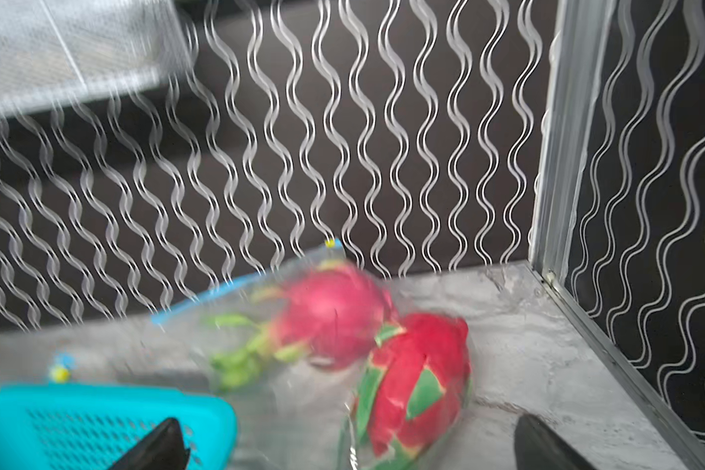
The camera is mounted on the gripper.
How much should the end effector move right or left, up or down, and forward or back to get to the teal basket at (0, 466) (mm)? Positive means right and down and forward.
[-319, +210, +121]

